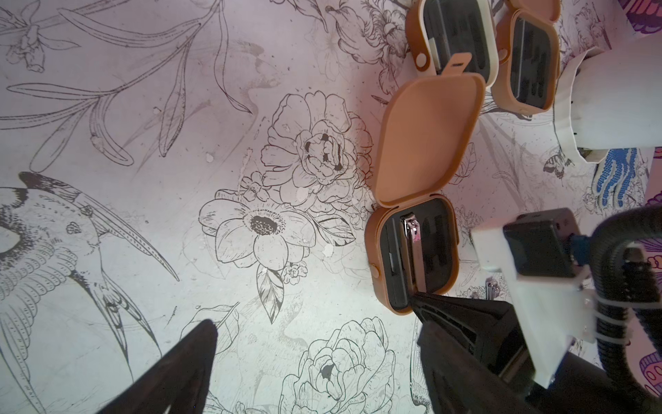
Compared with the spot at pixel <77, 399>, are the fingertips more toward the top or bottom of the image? top
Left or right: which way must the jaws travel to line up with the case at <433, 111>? right
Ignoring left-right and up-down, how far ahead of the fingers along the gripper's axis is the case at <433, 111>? 14.6 cm
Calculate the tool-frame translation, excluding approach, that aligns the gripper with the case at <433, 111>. right 9.6 cm and up 6.5 cm
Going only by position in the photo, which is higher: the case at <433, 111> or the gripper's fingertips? the case at <433, 111>
